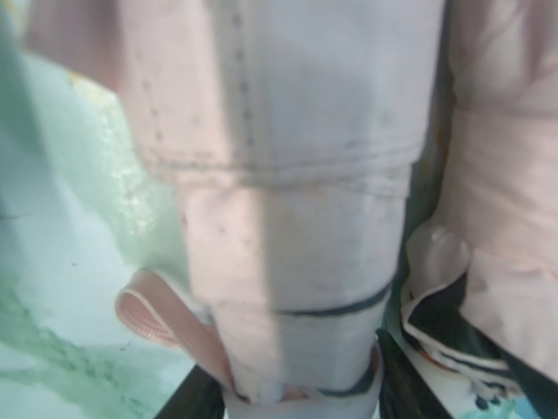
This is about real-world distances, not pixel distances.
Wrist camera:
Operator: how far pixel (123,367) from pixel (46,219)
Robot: It comes to 0.054 m.
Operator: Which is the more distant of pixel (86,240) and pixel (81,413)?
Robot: Pixel (81,413).
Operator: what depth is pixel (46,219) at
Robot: 0.068 m or so.
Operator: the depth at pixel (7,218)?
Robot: It's 0.066 m away.
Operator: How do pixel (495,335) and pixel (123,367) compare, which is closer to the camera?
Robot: pixel (495,335)
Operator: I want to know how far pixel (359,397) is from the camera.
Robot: It's roughly 0.069 m from the lens.
